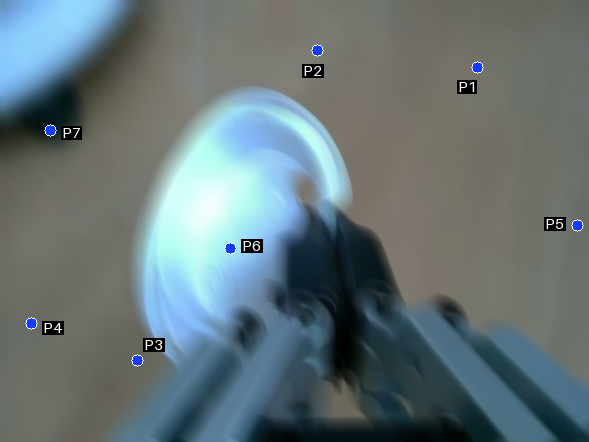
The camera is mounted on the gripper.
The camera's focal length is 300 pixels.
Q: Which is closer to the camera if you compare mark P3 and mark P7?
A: mark P3
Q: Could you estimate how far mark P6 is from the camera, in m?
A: 0.157m
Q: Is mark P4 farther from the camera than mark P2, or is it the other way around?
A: mark P2
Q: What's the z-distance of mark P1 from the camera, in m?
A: 0.373m
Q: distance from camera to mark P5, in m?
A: 0.278m
